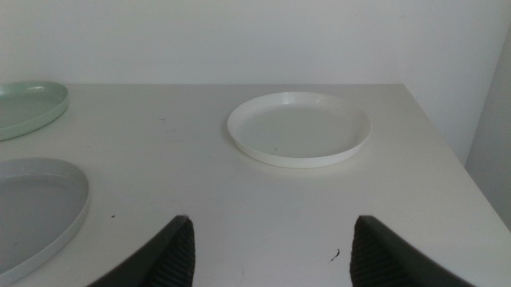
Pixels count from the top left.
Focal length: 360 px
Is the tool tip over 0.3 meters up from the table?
No
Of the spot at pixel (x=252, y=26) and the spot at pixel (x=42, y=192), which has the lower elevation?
The spot at pixel (x=42, y=192)
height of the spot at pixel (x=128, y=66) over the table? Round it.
~0.03 meters
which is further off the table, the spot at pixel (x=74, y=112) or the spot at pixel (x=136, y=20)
The spot at pixel (x=136, y=20)
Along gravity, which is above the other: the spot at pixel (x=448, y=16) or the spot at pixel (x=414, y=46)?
The spot at pixel (x=448, y=16)
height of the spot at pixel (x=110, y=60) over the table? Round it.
~0.04 meters
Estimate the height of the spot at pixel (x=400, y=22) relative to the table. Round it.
~0.10 meters
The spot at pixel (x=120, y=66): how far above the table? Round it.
~0.03 meters
